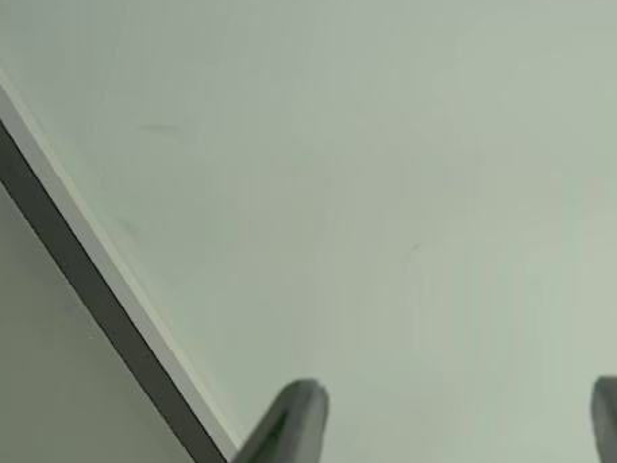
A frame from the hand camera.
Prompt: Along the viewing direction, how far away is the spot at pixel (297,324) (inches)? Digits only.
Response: 29.1

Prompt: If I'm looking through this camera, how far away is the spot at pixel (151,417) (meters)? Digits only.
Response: 0.806

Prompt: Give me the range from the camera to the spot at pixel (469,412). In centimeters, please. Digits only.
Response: 71.9

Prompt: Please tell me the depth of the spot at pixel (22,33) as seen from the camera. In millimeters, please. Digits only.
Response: 719

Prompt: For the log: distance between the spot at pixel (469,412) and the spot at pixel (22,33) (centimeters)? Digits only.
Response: 58.9

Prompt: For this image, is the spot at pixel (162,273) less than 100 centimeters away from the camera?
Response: yes

